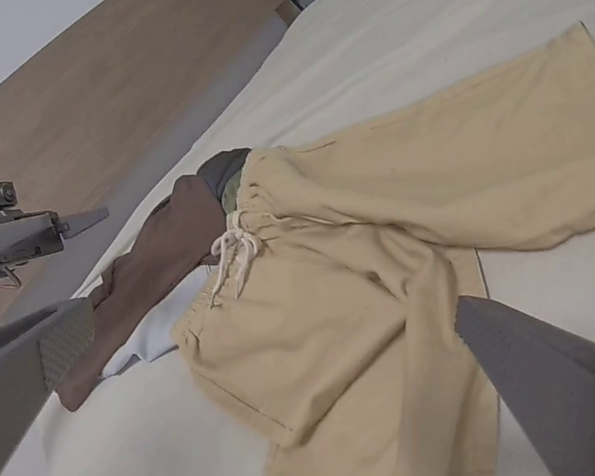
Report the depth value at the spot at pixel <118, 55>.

933 mm from the camera.

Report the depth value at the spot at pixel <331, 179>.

481 mm from the camera.

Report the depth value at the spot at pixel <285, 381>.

337 mm from the camera.

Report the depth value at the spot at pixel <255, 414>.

336 mm from the camera.

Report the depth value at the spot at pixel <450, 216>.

274 mm from the camera.

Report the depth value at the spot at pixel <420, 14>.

610 mm from the camera.

